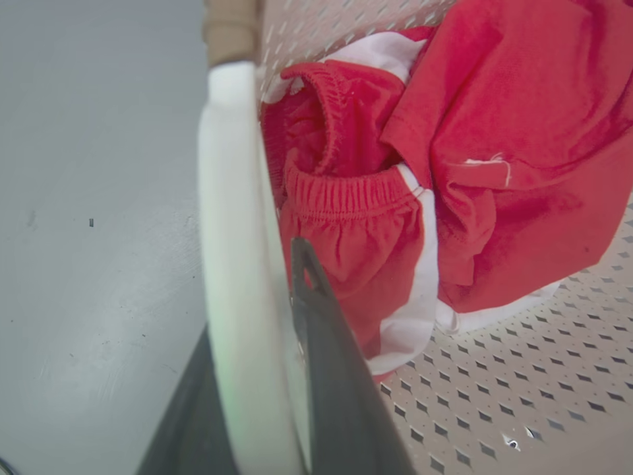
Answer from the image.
Work out which of point 474,40 and point 174,22 is closer to the camera.
Answer: Point 474,40.
Point 375,264 and point 174,22: distance, in metres?
Answer: 0.427 m.
Does point 599,50 appear deeper in the image than point 382,189? (Y/N)
Answer: Y.
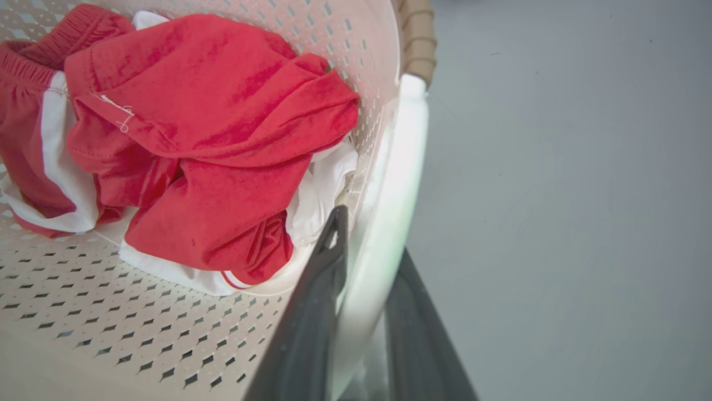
Work out which of point 514,220 and point 168,143 is closer to the camera.
Answer: Point 168,143.
Point 514,220 and point 494,314: distance, in metres?
Answer: 0.109 m.
Does point 494,314 appear deeper in the image than point 166,186? (Y/N)
Answer: Y.
